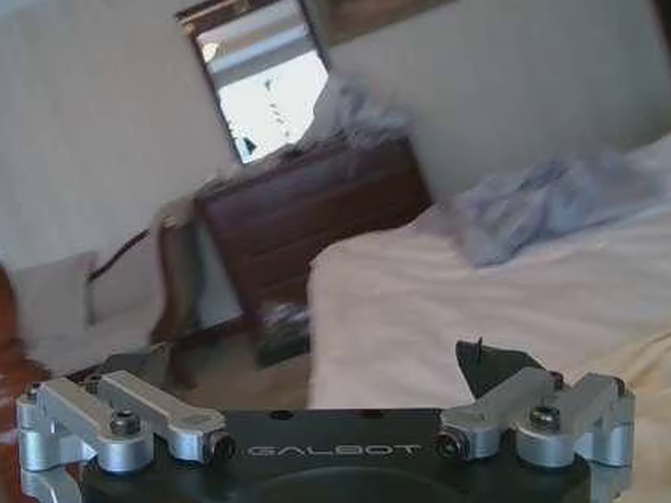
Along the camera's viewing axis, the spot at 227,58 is 3.51 m out.
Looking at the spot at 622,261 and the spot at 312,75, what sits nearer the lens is the spot at 622,261.
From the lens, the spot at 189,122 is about 3.61 m away.
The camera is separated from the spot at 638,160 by 1.67 m.
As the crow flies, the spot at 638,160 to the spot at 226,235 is 2.09 m.
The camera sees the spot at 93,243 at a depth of 3.72 m.
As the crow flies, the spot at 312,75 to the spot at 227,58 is 0.50 m.
